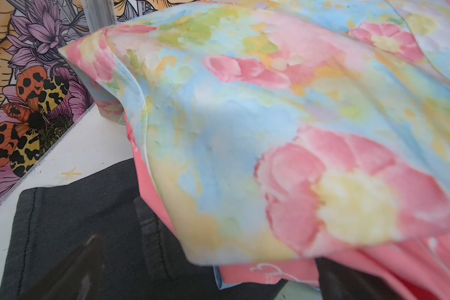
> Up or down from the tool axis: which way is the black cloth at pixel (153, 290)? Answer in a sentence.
For pointing at the black cloth at pixel (153, 290), the required vertical shift in the gripper's frame is down.
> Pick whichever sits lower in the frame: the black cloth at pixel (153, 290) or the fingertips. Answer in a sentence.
In the frame, the black cloth at pixel (153, 290) appears lower than the fingertips.
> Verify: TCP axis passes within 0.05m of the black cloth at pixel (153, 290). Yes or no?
no
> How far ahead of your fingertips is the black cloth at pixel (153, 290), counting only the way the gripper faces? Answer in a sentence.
Counting only the direction the gripper points, the black cloth at pixel (153, 290) is ahead of the jaw tips by 3.8cm.
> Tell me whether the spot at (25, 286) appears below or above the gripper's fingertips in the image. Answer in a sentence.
In the image, the spot at (25, 286) is below the gripper's fingertips.
